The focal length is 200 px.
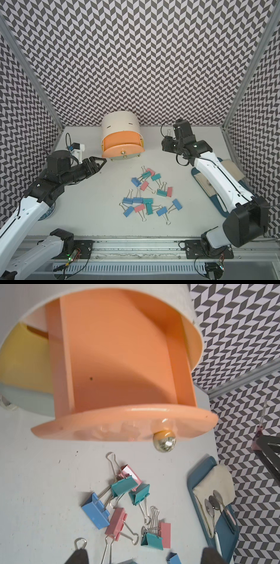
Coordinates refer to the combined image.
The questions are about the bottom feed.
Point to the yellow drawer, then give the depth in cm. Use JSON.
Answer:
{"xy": [21, 363], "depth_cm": 19.0}

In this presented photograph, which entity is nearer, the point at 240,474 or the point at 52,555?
the point at 52,555

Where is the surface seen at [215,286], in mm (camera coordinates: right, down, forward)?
(183, -314, 519)

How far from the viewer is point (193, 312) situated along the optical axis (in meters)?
0.217

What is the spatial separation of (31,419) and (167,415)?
0.824 feet

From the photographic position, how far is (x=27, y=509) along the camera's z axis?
26.7 centimetres

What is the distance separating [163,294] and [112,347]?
72 millimetres

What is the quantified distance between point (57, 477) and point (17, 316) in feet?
0.747

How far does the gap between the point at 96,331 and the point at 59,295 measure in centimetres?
6.4

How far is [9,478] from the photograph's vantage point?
0.264 metres

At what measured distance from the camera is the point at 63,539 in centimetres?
29.1

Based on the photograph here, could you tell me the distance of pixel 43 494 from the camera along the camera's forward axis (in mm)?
289

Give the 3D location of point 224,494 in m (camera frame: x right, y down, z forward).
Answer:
(0.301, 0.238, 0.708)

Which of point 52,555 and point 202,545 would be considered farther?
point 202,545

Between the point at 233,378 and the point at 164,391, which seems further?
the point at 233,378

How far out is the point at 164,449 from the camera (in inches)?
7.70

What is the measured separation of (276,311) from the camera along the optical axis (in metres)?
0.596

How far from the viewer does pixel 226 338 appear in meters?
0.669
